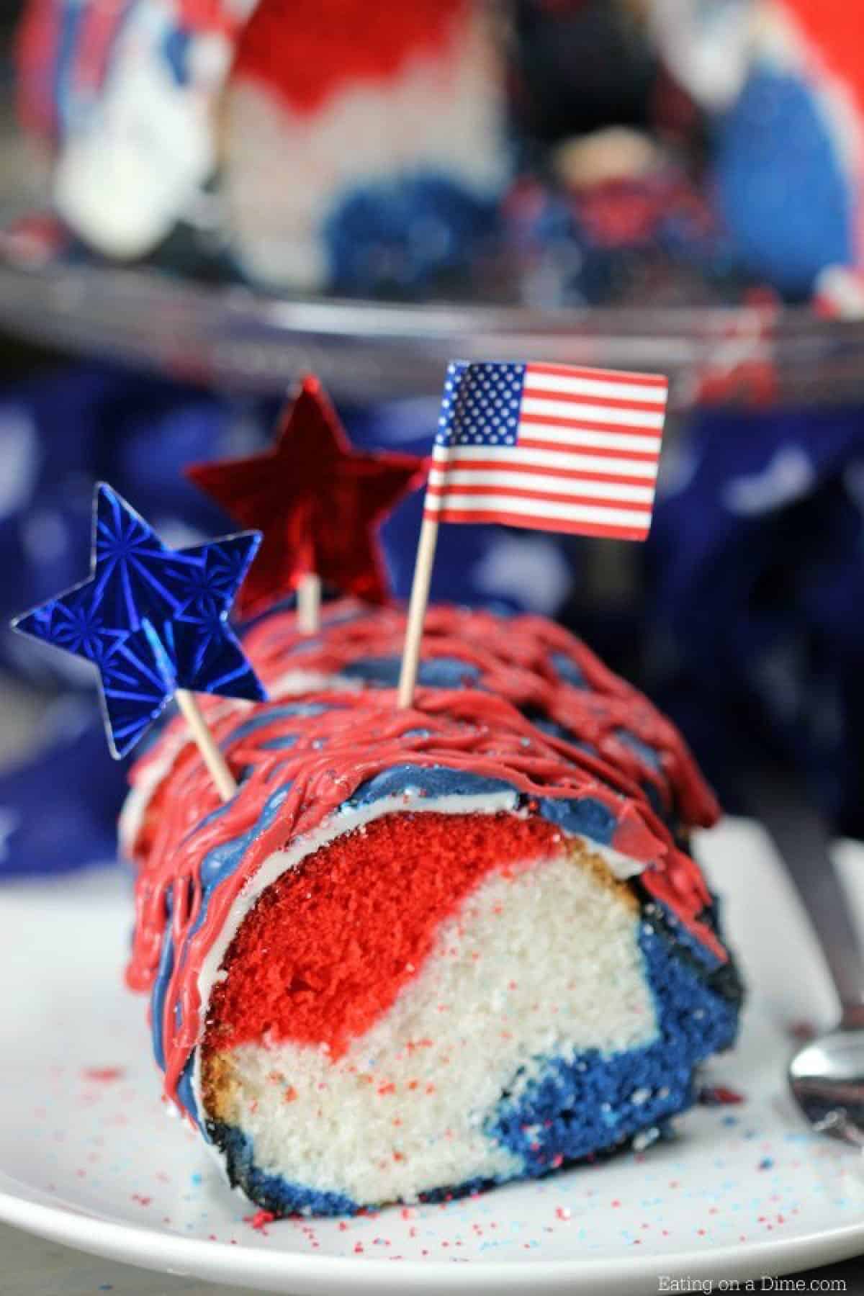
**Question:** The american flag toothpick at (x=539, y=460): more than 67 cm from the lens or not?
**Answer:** no

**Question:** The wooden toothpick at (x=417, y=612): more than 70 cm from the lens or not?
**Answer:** no

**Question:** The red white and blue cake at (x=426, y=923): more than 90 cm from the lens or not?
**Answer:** no

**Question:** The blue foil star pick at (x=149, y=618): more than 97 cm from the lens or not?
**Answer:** no

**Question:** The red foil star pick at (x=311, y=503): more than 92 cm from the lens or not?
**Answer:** no

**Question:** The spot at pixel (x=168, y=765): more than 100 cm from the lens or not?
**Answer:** no

